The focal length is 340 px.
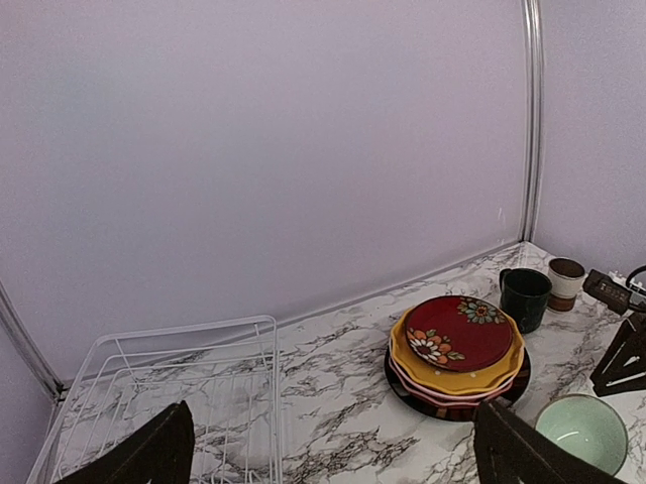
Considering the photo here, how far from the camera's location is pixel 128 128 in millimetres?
433

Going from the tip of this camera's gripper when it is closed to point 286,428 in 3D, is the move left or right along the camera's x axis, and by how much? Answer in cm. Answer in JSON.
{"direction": "left", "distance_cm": 6.1}

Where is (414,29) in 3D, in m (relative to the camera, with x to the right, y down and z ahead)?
(0.156, -0.403, 0.523)

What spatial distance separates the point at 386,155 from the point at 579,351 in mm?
491

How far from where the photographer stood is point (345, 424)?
42.2 cm

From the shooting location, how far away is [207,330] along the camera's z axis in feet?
1.967

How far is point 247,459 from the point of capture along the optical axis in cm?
38.1

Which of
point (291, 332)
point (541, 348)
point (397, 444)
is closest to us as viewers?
point (397, 444)

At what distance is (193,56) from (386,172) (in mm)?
391

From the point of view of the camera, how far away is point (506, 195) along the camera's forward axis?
755 mm

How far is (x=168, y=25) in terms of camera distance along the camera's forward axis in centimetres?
39.3

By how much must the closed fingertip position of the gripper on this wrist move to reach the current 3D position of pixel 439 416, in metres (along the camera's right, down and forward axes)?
(0.138, 0.159, 0.287)

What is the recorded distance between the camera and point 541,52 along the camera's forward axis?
605 millimetres

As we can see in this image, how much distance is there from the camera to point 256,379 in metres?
0.513

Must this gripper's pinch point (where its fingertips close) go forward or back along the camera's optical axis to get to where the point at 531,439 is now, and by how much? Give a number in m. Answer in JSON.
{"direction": "back", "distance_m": 0.029}

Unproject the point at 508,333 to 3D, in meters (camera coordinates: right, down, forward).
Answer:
(0.255, 0.120, 0.431)

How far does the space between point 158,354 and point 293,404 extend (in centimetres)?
29.7

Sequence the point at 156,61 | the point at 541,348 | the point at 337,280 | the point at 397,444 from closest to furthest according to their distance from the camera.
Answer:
the point at 397,444, the point at 156,61, the point at 541,348, the point at 337,280

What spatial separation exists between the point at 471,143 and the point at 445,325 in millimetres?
404

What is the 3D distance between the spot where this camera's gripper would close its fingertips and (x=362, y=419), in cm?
37.9

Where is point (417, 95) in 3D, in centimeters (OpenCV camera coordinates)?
(16.4, -28.7, 57.7)

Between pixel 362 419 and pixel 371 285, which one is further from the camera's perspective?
pixel 371 285

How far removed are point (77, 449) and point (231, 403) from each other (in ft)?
0.928

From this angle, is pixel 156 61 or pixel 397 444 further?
pixel 156 61

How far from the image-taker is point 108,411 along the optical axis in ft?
1.479

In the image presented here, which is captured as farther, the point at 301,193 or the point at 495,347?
the point at 301,193

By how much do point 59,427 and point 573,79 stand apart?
1240mm
